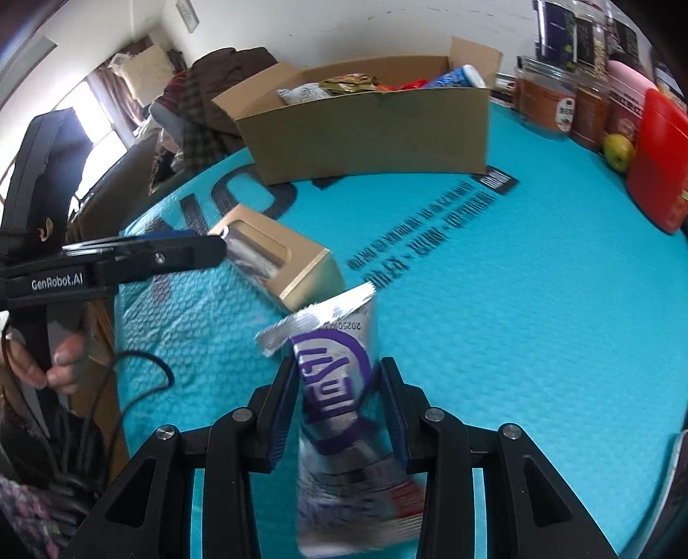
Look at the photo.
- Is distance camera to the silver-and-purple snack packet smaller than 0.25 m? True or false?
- True
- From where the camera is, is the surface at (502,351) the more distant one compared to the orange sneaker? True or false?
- Orange sneaker not found
